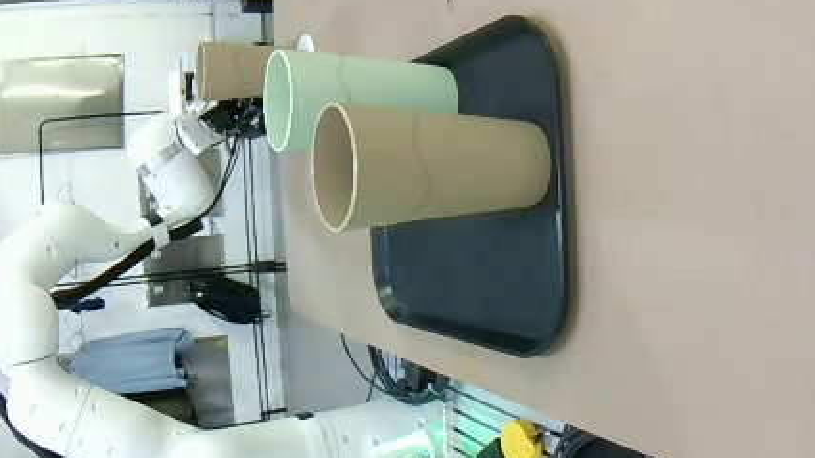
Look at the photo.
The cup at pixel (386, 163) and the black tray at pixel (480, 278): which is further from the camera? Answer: the black tray
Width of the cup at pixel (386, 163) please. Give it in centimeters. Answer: 7.0 cm
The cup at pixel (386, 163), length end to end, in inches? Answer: 6.8 in
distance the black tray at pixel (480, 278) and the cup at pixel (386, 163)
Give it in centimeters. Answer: 20.4 cm
